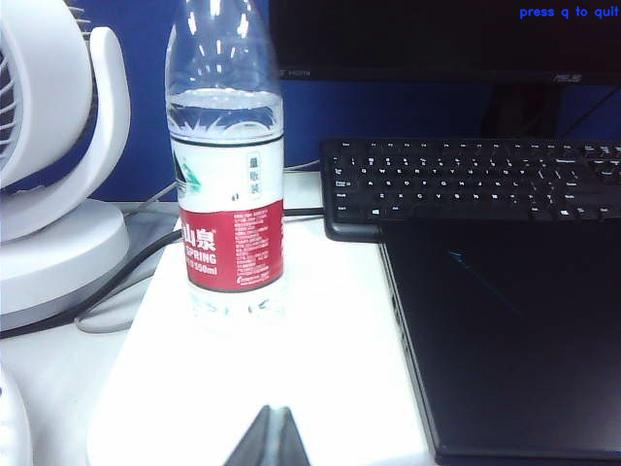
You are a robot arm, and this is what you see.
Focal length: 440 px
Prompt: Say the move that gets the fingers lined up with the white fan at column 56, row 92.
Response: 19.2 centimetres to the left, 1.1 centimetres up

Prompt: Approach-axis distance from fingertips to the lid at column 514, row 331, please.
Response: About 13.4 centimetres

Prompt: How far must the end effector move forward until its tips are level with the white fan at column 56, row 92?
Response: About 27.9 centimetres

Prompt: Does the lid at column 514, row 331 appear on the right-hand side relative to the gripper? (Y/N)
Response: Y

